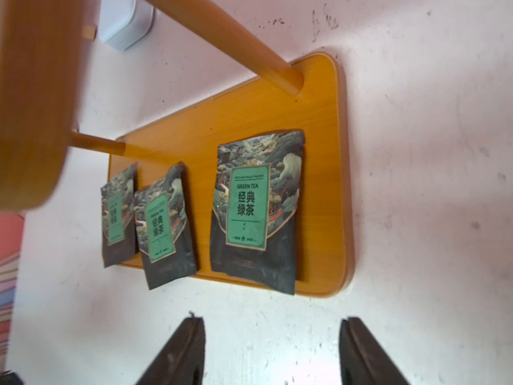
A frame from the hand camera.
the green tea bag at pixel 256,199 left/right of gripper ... left
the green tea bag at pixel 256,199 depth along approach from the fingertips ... 0.089 metres
